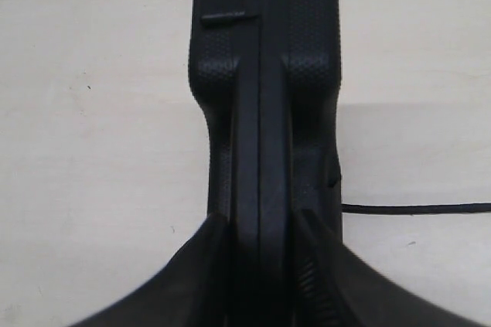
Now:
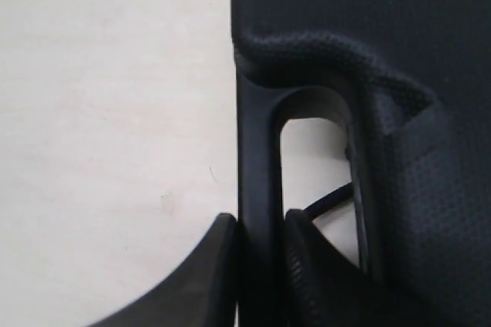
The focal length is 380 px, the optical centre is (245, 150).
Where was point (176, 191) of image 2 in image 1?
[16, 301]
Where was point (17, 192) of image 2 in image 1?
out of view
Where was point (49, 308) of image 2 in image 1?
out of view
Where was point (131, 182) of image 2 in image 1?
out of view
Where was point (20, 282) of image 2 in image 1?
out of view
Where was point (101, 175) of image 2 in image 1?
out of view
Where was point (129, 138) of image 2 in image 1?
out of view
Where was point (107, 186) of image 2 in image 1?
out of view
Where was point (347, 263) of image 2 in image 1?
on the gripper
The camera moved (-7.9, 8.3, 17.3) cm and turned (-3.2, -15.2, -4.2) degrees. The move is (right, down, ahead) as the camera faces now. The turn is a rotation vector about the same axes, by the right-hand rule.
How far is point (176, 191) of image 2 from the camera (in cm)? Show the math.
Same point in image 1: (16, 301)
Lens distortion: small
Without the rotation = (16, 301) rotated by (3.2, 15.2, 4.2) degrees = (132, 250)
Disparity in y = 250 - 191 = 59 px
Pixels from centre = 250 - 150 = 100 px
Depth = (focal length * move down - pixels from centre * move ahead) / disparity = (380 * 8.3 - 100 * 17.3) / 59 = (3154 - 1730) / 59 = 1424 / 59 = 24.1 cm
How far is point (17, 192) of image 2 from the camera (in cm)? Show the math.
Same point in image 1: out of view, so can't triangulate
Depth: about 31.4 cm
